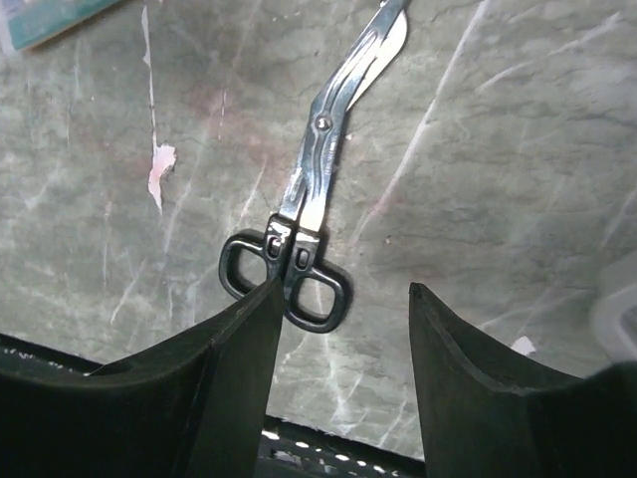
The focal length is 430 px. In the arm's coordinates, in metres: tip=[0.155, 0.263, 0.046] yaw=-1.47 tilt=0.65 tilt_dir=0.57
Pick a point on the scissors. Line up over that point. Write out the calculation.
Scissors: at (289, 244)
Where the gripper would land: (374, 258)
Offset right in the picture ≈ -0.038 m
Offset up in the picture ≈ 0.004 m
Picture right, in the arm's axes = (cos(yaw), sin(yaw)) = (cos(-1.47), sin(-1.47)) = (0.101, -0.995)
Picture up, in the arm's axes = (-sin(yaw), cos(yaw)) = (0.995, 0.101)
Move = offset right · picture right + offset up · picture up = -0.038 · (0.101, -0.995) + 0.004 · (0.995, 0.101) = (0.000, 0.038) m
New position = tip + move = (0.155, 0.263) + (0.000, 0.038) = (0.155, 0.301) m
Distance to move = √(0.000² + 0.038²) = 0.038 m
Lined up before moving (within 0.02 m)? 0.038 ≥ 0.02, so no
